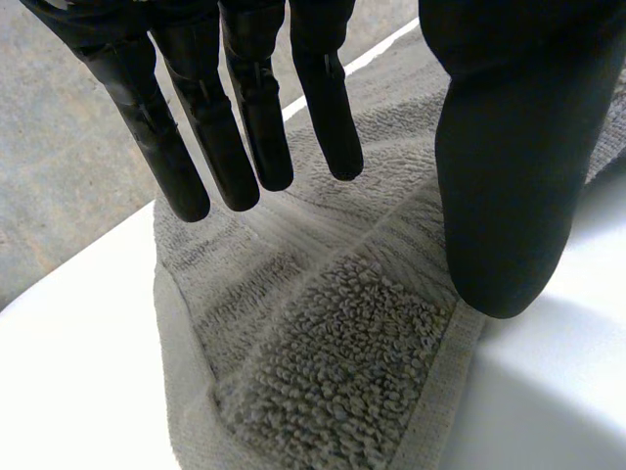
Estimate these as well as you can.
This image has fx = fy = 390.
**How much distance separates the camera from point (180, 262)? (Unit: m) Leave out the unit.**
0.211

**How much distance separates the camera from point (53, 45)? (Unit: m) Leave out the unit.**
0.483

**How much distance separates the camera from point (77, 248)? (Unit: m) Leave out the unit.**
0.544

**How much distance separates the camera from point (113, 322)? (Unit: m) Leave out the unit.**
0.271

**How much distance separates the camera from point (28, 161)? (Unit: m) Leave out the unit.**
0.498

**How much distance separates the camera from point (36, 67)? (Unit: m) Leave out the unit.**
0.481

